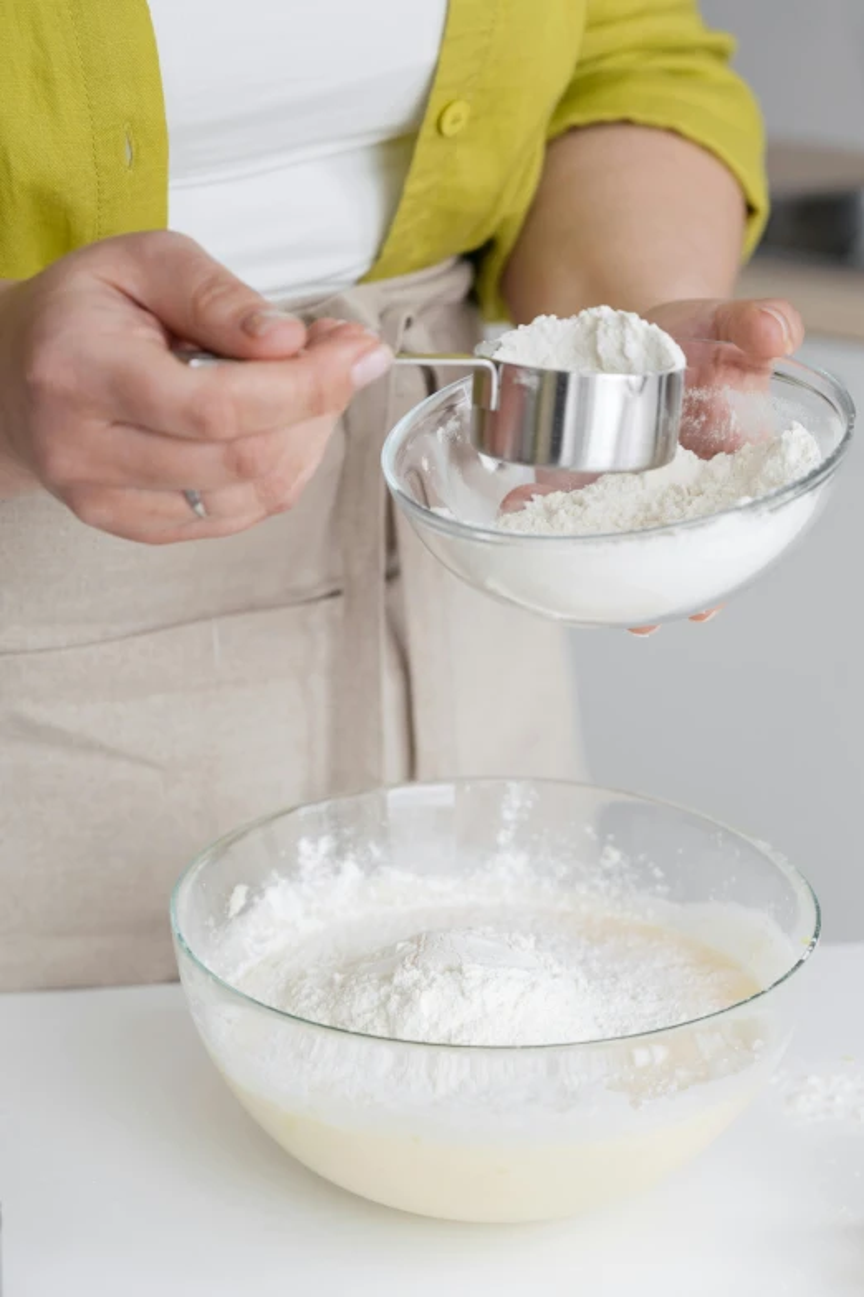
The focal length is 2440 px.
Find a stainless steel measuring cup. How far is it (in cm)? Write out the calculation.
Location: (571, 414)
Edges: (396, 361), (677, 430)
Apparent span = √((677 − 396)² + (430 − 361)²) = 289 px
Actual span ≈ 9.9 cm
Distance from the camera = focal length × actual span / apparent span = 2440 × 9.9 / 289 = 83.6 cm
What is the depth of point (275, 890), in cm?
91.3
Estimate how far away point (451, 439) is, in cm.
89.2
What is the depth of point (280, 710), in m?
1.05
